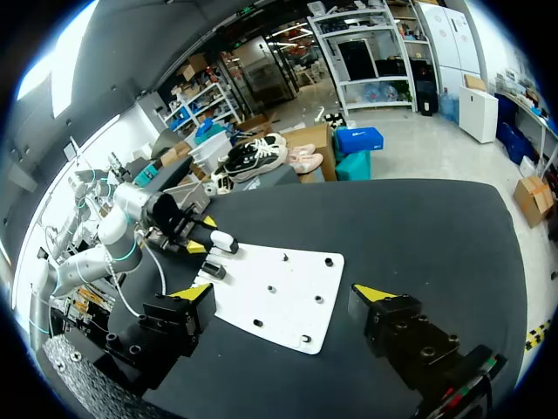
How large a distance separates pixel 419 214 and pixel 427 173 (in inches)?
55.74

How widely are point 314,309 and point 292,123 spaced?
328.7cm

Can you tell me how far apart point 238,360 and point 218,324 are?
0.266 feet

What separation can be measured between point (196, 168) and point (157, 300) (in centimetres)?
205.7

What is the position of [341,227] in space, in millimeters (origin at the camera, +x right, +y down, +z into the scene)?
(106, 15, 322)

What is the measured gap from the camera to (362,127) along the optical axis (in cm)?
208.0

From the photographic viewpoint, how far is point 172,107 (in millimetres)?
3460

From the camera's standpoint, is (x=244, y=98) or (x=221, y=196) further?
(x=244, y=98)

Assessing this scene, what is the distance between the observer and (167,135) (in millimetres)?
3344

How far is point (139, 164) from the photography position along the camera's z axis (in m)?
3.376

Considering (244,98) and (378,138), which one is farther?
(244,98)

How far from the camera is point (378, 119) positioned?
2.084m

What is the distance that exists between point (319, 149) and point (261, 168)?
1.473 feet

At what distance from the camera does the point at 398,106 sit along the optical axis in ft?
7.190

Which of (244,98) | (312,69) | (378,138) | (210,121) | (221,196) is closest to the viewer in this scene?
(221,196)

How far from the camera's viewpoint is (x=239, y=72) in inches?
107.10

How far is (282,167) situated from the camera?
0.797 metres

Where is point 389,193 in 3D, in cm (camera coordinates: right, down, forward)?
(21.4, -5.2, 32.3)

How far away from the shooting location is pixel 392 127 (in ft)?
5.993

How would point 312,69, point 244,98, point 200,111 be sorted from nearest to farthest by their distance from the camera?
point 244,98, point 200,111, point 312,69

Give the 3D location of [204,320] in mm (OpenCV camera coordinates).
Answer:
(-41, 53, 79)

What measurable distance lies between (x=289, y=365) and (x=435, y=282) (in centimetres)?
23.8

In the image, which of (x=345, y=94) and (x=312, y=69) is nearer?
(x=345, y=94)
